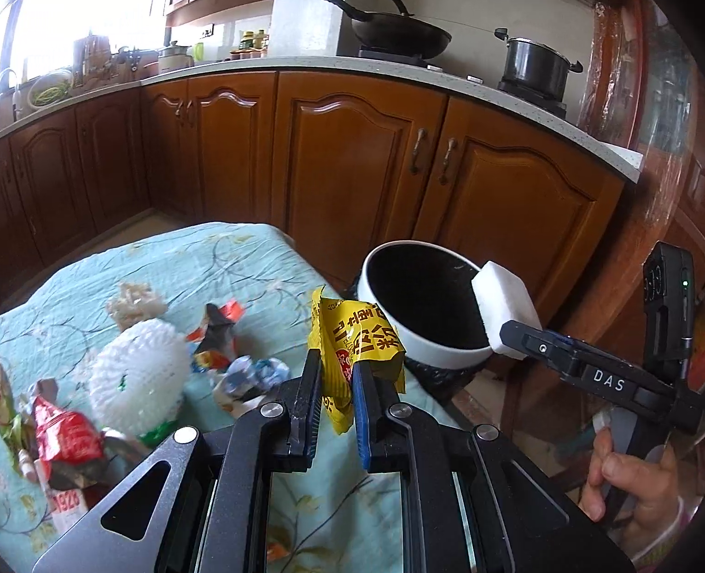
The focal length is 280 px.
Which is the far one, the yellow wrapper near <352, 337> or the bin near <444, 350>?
The bin, by depth.

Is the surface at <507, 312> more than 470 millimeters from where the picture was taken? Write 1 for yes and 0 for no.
0

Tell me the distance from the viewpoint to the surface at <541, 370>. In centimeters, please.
Somewhere near 69.8 centimeters.

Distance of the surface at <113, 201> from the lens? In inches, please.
Roughly 39.4 inches from the viewpoint.

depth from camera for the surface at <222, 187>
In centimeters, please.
The camera is 92.4 centimeters from the surface at <222, 187>.

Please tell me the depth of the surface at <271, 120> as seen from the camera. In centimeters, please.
69.1 centimeters, roughly.

